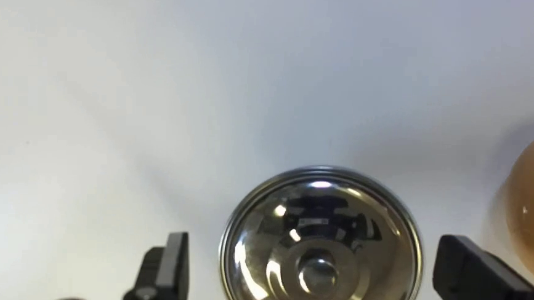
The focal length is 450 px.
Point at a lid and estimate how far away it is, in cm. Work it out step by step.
Location: (321, 247)
Edge pixels: (220, 257), (421, 257)
Size in the image = 421 − 220 = 201 px
Real size ≈ 9.6 cm
Distance = focal length × real size ÷ size in the image = 450 × 9.6 ÷ 201 = 21.5 cm
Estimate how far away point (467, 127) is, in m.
0.197
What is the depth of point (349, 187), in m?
0.209
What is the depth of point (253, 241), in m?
0.223
